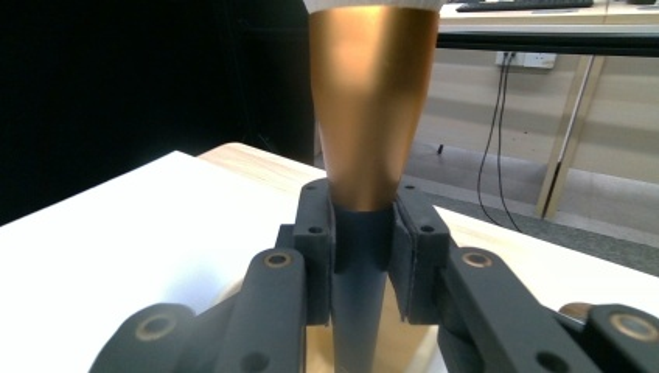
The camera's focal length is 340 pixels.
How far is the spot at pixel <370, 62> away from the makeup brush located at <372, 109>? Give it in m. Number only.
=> 0.010
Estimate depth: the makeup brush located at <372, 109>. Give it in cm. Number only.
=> 7.2
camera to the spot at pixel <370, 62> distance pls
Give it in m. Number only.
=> 0.067
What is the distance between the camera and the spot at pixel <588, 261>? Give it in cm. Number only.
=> 29.8
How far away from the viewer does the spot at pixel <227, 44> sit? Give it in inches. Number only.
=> 54.3
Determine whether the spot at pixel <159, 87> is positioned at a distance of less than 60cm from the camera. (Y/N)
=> N
